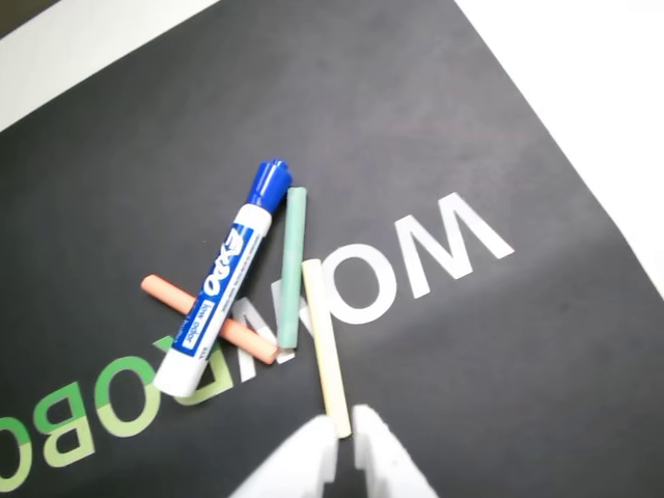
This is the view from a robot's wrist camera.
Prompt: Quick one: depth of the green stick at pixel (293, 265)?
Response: 17.7 cm

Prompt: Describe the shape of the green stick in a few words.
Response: Long, thin cylinder

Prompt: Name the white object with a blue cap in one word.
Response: Marker

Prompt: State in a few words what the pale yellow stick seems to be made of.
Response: Chalk

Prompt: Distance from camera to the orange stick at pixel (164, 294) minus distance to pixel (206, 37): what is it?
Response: -3.2 cm

